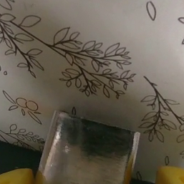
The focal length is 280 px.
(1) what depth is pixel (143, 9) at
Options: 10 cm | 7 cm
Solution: 7 cm
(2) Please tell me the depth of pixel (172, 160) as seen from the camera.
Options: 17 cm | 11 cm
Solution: 11 cm
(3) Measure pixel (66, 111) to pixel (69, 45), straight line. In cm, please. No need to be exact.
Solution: 3 cm
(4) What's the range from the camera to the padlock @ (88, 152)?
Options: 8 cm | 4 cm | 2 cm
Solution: 8 cm
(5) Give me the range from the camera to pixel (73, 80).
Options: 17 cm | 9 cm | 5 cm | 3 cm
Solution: 9 cm
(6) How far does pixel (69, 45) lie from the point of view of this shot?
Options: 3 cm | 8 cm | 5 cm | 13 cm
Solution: 8 cm
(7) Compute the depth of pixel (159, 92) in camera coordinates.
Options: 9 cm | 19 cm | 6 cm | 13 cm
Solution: 9 cm
